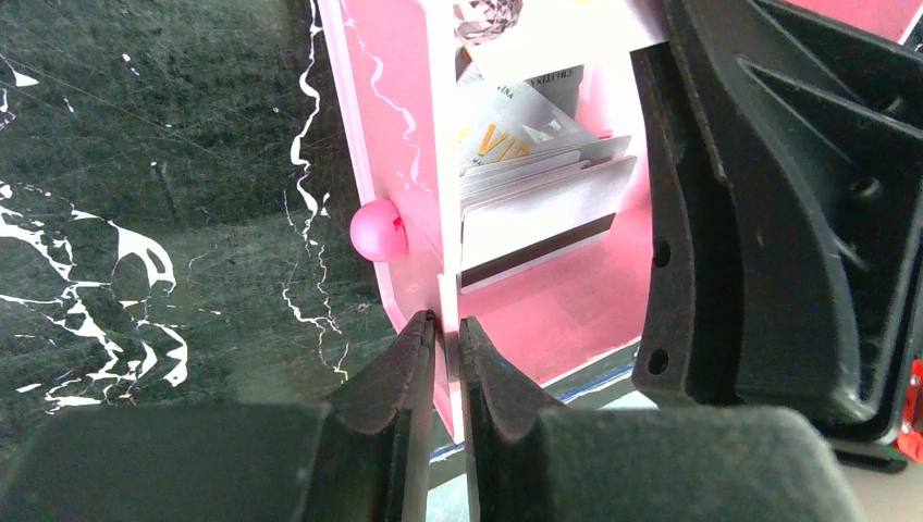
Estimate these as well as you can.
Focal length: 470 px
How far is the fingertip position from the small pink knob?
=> 1.6 inches
